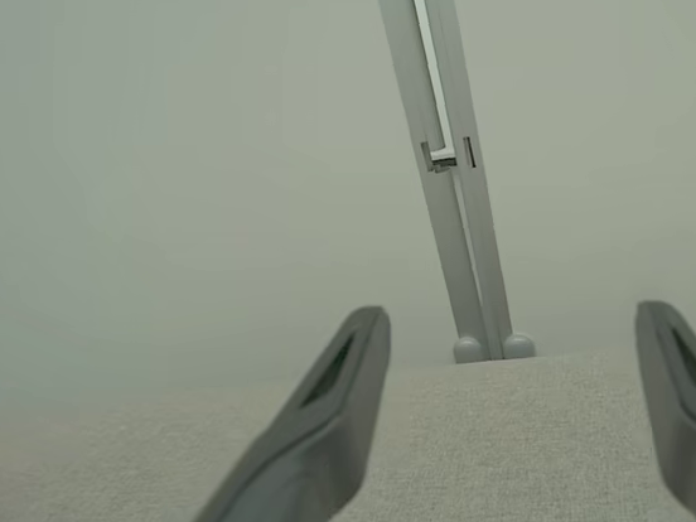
(1) What is the distance between the camera and the spot at (81, 22)?
Solution: about 84.1 cm
(2) camera to the spot at (370, 167) distance pls
Solution: about 78.6 cm
(3) In this picture, how far from the camera is the spot at (213, 34)?
Solution: about 79.0 cm
(4) Not the pixel distance, the real one: how far is the spot at (511, 140) from the spot at (81, 22)?
Solution: about 54.4 cm
(5) From where this photo was taken, how far away is the spot at (494, 3)?
Solution: about 66.1 cm
(6) how far is it the spot at (652, 351) to the spot at (370, 167)
Solution: about 70.6 cm
